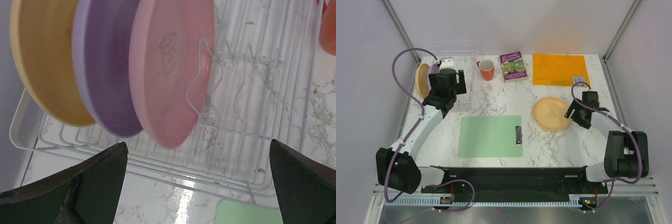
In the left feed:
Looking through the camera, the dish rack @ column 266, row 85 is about 0.365 m away.
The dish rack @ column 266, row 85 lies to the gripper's right.
